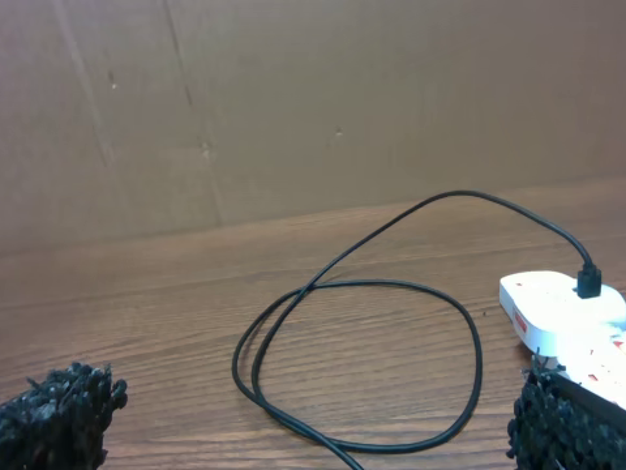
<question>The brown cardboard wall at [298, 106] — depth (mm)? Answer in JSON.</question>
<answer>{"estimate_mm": 576}</answer>
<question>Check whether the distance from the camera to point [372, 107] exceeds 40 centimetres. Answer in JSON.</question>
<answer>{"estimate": true}</answer>
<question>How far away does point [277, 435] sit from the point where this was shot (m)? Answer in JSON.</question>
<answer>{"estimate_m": 0.300}</answer>
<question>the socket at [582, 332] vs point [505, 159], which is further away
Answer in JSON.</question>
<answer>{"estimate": "point [505, 159]"}</answer>
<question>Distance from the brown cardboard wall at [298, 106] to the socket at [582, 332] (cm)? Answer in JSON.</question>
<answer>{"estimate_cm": 43.1}</answer>
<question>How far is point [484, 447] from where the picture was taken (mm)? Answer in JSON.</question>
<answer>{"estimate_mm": 267}</answer>
